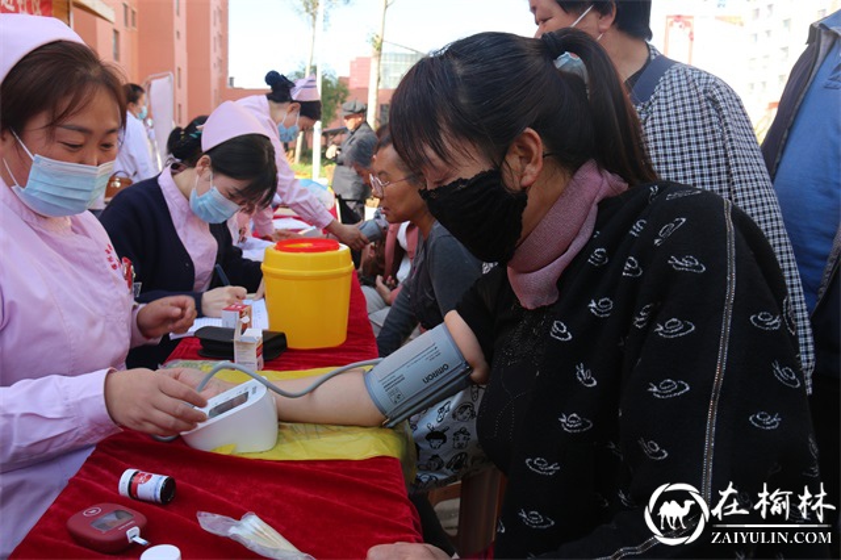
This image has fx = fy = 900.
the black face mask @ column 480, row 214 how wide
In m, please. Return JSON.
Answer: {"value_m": 0.139}
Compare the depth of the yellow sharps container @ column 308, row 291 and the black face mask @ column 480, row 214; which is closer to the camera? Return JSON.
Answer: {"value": "black face mask"}
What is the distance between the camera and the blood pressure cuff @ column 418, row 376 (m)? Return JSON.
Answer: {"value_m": 1.386}
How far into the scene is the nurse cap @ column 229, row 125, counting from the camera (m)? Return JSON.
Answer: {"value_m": 2.278}
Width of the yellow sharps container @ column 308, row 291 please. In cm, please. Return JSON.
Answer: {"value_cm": 21.2}
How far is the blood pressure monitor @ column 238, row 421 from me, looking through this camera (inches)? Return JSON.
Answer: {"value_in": 49.4}
